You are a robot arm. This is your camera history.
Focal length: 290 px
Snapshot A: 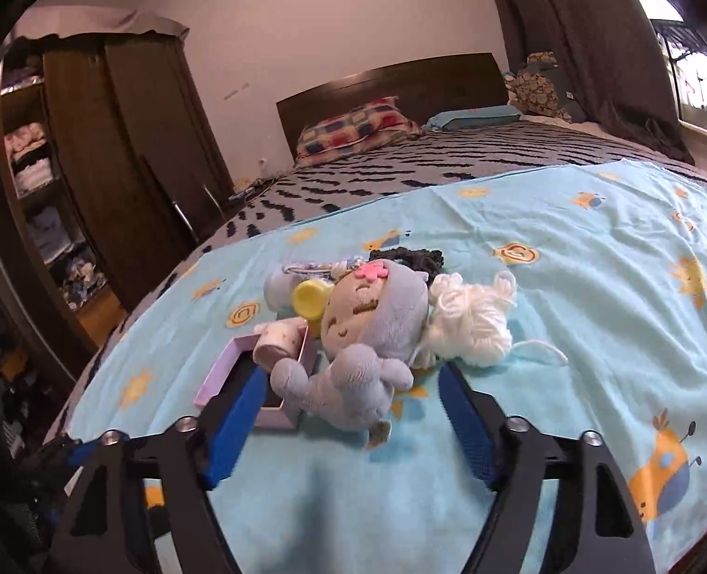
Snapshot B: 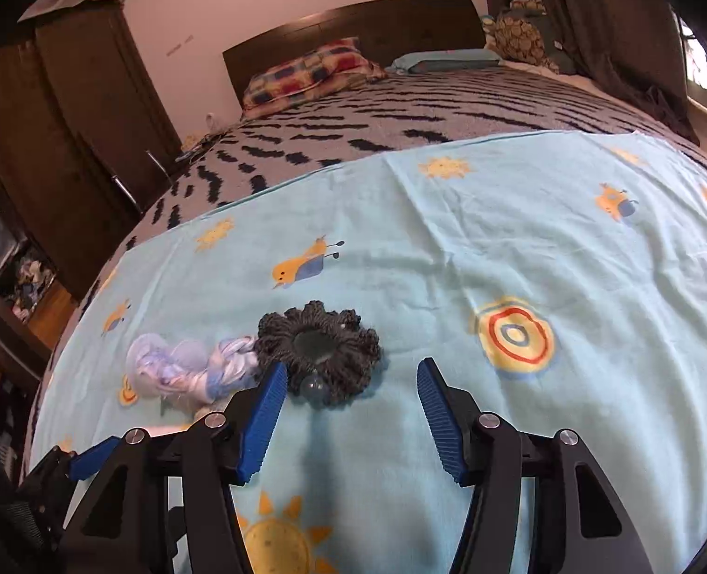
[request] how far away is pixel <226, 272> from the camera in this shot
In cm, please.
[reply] 25.6 cm
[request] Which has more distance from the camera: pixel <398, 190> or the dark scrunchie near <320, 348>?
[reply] pixel <398, 190>
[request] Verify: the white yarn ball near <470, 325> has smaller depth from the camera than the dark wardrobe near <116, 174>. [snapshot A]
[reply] yes
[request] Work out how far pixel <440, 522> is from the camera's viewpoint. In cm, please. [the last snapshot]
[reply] 8.1 cm
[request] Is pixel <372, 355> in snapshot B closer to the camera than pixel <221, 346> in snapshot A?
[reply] yes
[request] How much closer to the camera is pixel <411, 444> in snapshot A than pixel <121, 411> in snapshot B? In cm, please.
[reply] 3.9 cm
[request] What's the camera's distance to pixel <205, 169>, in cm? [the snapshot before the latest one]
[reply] 164.2 cm
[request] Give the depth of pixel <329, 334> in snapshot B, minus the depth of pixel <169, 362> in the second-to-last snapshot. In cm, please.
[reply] -12.3 cm
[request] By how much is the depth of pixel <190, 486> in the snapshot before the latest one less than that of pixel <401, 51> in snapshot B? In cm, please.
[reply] 107.9 cm
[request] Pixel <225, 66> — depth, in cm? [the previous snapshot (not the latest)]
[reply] 142.9 cm
